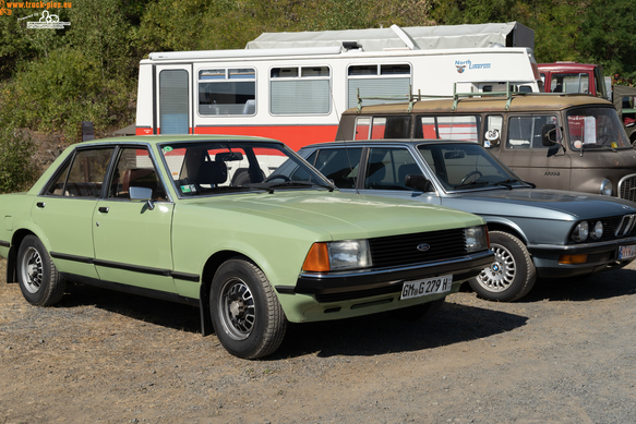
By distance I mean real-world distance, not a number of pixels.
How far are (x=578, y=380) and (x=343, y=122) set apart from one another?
6.98 m

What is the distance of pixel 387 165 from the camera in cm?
807

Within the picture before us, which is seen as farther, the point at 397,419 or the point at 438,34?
the point at 438,34

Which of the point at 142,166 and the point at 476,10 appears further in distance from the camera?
the point at 476,10

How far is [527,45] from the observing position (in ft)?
51.9

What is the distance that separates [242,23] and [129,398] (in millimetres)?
27013

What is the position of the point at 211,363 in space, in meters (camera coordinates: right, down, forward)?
(-0.77, 1.09, 5.28)

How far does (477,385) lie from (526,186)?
402 cm

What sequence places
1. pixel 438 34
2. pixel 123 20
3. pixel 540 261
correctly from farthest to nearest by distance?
1. pixel 123 20
2. pixel 438 34
3. pixel 540 261

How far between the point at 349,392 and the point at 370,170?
3959 mm

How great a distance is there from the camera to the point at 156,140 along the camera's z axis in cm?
625

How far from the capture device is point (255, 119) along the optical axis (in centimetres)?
1521

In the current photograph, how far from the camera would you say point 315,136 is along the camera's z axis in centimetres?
1476

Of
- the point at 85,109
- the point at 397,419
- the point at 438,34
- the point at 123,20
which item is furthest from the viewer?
the point at 123,20

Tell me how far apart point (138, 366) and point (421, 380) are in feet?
6.61

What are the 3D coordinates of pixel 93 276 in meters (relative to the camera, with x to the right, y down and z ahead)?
(-1.95, 0.56, 6.41)

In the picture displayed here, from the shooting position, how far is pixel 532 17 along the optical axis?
134 ft

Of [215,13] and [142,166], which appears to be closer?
[142,166]

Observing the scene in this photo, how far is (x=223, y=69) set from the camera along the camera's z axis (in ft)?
50.5

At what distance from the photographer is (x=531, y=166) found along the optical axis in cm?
941

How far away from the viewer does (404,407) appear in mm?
4295

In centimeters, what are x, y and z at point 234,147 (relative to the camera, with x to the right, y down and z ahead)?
(-72, -55, 636)

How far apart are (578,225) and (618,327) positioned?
1117mm
